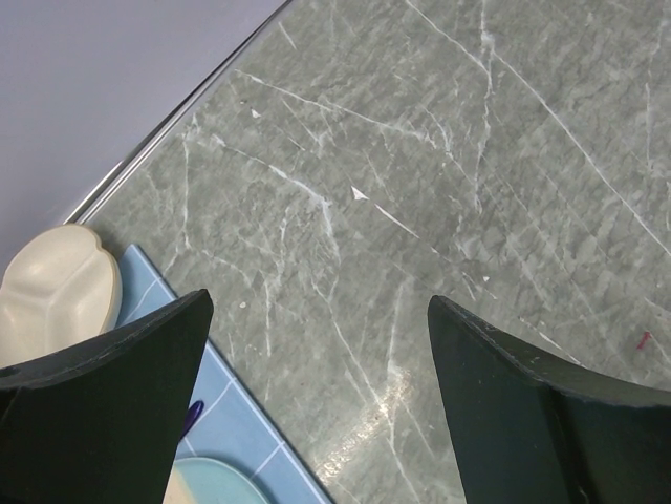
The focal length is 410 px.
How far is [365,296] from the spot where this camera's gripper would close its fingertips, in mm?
271

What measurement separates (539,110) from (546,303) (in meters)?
0.201

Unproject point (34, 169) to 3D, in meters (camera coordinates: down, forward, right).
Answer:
(-0.109, 0.522, -0.386)

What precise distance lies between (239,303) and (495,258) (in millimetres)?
273

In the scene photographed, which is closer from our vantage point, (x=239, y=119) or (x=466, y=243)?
(x=466, y=243)

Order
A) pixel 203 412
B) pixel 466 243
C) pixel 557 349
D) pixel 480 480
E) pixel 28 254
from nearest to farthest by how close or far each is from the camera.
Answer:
pixel 480 480 < pixel 557 349 < pixel 466 243 < pixel 203 412 < pixel 28 254

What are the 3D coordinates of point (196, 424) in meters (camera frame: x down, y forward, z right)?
(0.178, 0.428, -0.144)

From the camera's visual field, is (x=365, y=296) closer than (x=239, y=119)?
Yes

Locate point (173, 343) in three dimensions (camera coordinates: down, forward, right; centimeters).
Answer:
(2.5, 11.6, -4.6)

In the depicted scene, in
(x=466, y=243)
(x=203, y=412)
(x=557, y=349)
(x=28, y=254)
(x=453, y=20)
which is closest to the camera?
(x=557, y=349)

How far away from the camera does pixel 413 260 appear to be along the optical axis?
1.350 feet

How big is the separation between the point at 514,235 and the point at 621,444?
0.365 meters

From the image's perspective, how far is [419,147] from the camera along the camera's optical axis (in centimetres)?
44.9

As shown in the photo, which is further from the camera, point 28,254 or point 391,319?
point 28,254

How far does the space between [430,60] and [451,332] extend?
44.4 cm

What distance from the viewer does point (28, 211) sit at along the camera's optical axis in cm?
55.4

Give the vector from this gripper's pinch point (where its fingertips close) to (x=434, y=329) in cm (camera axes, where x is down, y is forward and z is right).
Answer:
(0.8, -0.6, 4.1)

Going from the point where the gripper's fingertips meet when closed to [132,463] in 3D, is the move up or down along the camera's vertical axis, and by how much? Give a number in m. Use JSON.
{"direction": "down", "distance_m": 0.031}

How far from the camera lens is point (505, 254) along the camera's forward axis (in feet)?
1.264

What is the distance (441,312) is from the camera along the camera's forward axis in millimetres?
134

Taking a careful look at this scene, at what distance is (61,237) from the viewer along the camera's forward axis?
0.534 meters

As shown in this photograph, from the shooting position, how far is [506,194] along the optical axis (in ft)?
1.320

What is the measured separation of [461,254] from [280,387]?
224 mm

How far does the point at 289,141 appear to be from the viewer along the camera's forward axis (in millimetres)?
508

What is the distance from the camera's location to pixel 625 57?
16.00 inches

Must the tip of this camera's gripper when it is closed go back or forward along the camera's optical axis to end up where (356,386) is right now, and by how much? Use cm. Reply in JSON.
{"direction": "forward", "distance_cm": 24.2}

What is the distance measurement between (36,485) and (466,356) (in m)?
0.094
